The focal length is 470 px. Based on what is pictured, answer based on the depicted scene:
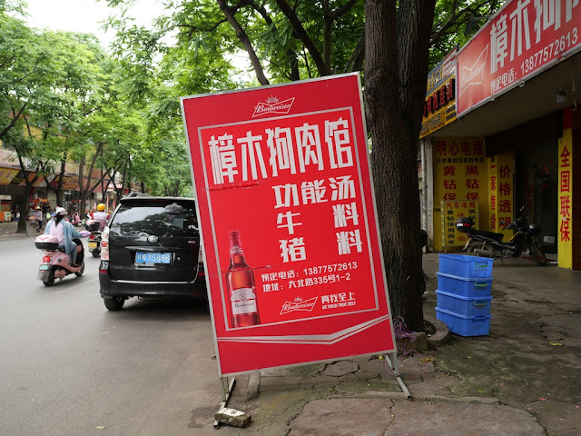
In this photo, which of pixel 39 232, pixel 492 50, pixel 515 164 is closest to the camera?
pixel 492 50

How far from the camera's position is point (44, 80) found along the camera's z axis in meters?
19.7

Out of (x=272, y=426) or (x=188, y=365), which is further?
(x=188, y=365)

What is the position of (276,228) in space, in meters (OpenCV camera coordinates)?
(-0.11, 0.08, 3.72)

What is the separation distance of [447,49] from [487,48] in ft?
18.8

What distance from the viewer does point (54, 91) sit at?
2098 cm

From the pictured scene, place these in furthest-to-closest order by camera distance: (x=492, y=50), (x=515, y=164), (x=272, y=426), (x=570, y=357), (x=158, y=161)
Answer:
(x=158, y=161) → (x=515, y=164) → (x=492, y=50) → (x=570, y=357) → (x=272, y=426)

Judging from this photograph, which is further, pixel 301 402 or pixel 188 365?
pixel 188 365

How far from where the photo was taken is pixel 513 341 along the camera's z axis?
16.0 ft

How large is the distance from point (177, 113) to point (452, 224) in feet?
28.2

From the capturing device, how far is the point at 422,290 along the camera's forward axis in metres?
4.82

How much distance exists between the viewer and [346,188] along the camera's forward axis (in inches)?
147

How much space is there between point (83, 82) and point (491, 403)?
77.9ft

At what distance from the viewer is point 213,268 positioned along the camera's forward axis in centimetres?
369

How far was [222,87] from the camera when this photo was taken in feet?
42.9

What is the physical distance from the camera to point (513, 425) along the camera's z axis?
3.03 metres

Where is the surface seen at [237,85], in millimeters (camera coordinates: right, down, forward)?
(-1682, -4184, 15016)

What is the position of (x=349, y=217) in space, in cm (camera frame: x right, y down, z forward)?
(47, 0, 375)

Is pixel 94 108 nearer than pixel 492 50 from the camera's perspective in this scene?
No

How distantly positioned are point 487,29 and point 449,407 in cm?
680

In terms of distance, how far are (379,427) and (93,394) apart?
2385 mm

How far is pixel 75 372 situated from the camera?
447 cm

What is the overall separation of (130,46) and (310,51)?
4593 mm
